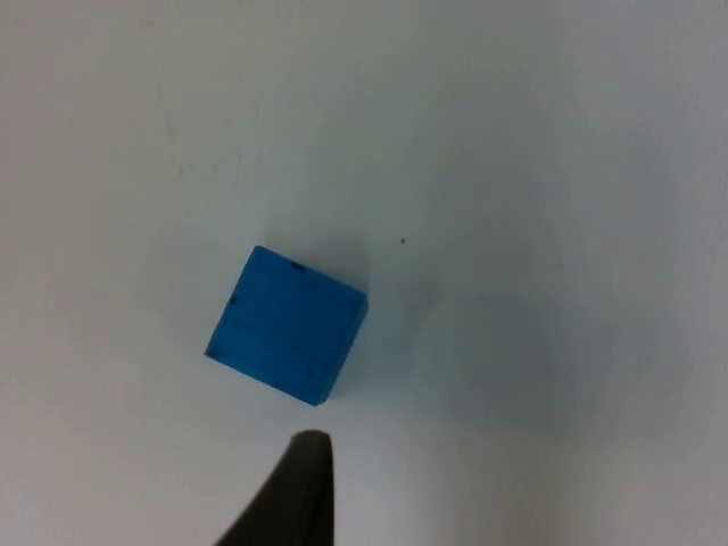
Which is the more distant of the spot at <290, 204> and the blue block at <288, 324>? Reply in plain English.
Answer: It would be the spot at <290, 204>.
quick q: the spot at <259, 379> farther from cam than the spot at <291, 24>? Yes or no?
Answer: No
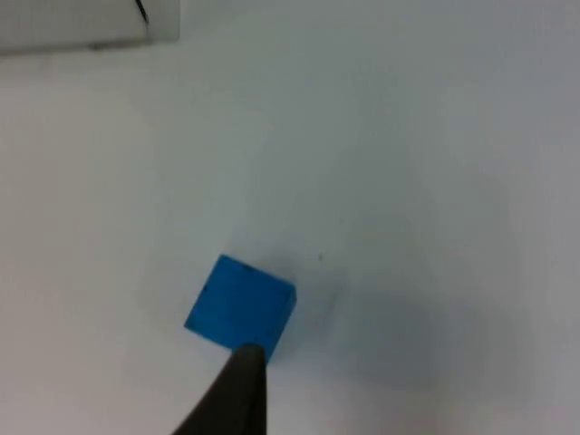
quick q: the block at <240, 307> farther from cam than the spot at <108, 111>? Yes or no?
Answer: No
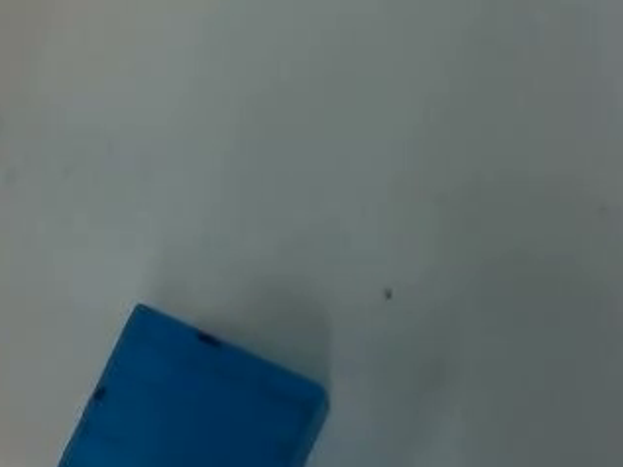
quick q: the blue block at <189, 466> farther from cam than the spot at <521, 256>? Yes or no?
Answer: No
